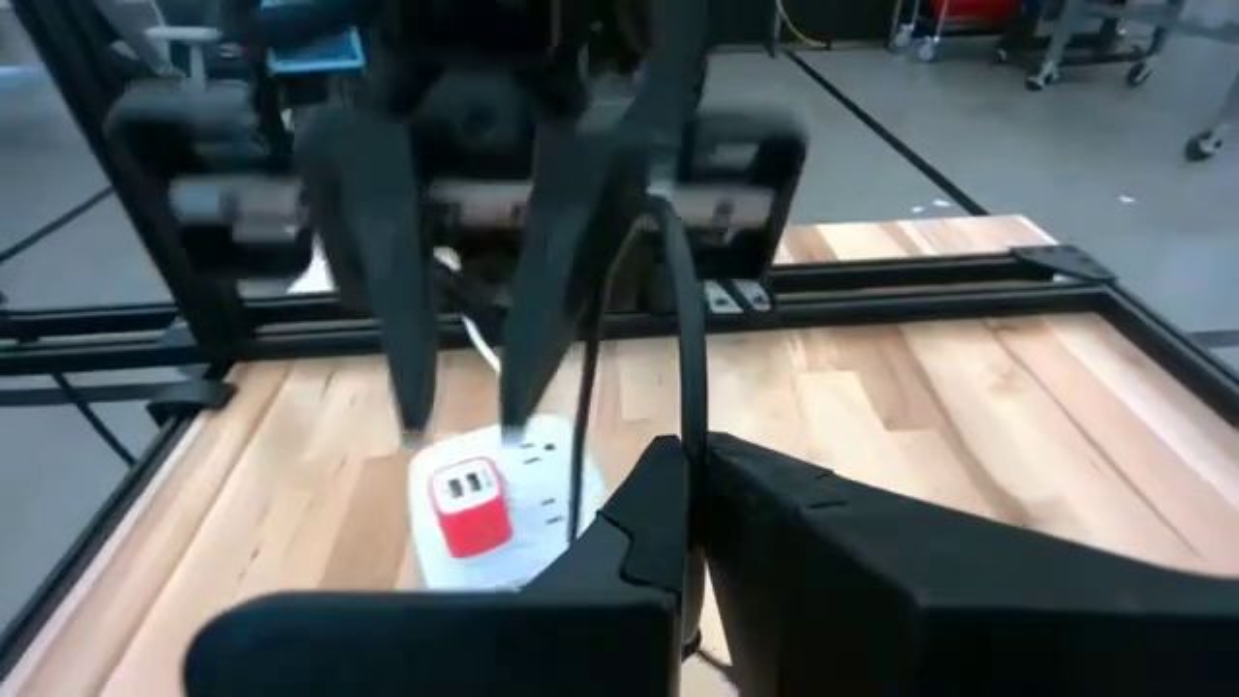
The red charger at 467,484: how wide?
Answer: 3 cm
How big is the red charger at 467,484 along its longest side?
A) 2 cm
B) 3 cm
C) 4 cm
Answer: C
